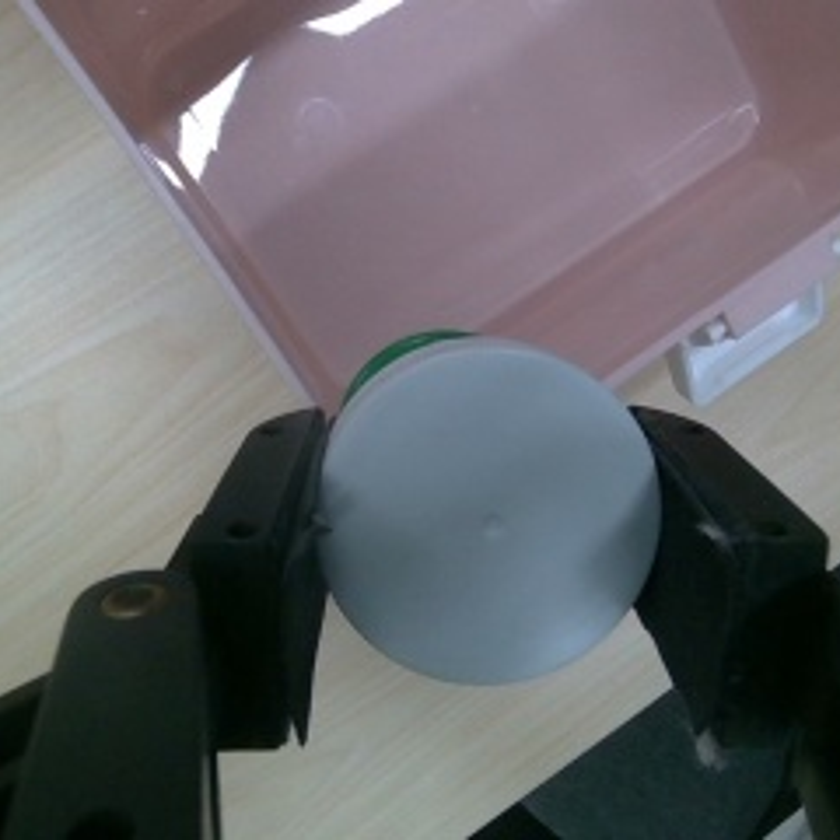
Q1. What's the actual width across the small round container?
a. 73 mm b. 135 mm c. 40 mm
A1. c

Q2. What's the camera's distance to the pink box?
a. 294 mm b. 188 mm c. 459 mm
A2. a

